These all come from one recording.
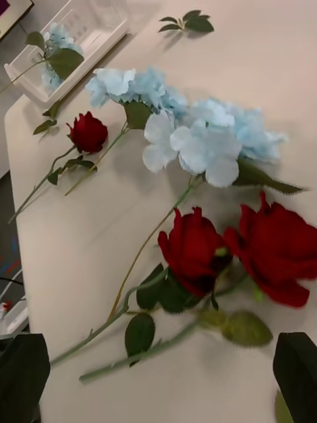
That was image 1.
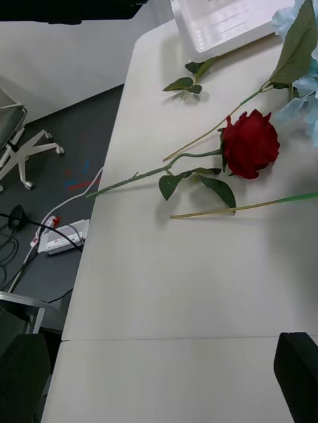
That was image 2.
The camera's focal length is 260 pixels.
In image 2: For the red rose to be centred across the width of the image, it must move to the left.
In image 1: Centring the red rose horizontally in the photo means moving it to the left.
